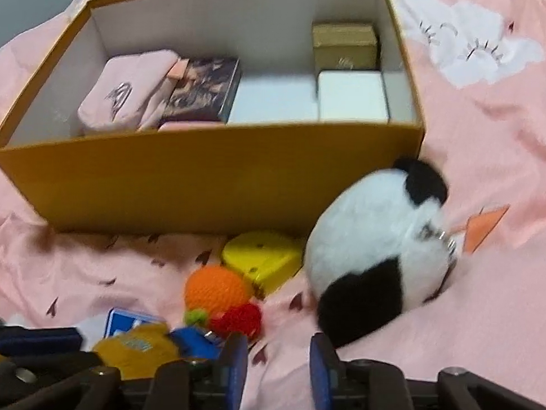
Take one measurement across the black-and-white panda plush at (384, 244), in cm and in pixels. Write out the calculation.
Physical size ≈ 7.5 cm
Edge pixels: (307, 288), (443, 212)
Apparent size = √((443 - 307)² + (288 - 212)²) = 156 px
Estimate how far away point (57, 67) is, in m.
0.32
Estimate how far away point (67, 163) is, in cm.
25.3
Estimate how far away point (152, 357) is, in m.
0.19
